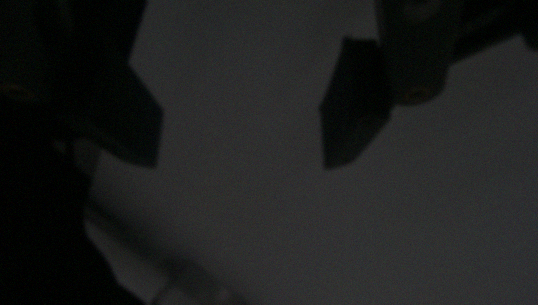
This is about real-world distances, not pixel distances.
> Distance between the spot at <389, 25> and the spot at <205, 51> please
Straight line: 16.3 cm.
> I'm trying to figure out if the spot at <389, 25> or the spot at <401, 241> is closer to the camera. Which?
The spot at <389, 25> is the nearer one.
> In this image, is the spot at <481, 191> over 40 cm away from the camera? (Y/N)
N
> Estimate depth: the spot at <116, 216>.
Roughly 36.5 cm.
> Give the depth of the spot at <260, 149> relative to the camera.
It's about 21.9 cm away.
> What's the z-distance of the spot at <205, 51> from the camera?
About 19.2 cm from the camera.
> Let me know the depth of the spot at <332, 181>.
Depth: 21.0 cm.
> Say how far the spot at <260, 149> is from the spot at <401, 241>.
Approximately 13.3 cm.
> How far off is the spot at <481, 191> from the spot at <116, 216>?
My estimate is 39.2 cm.
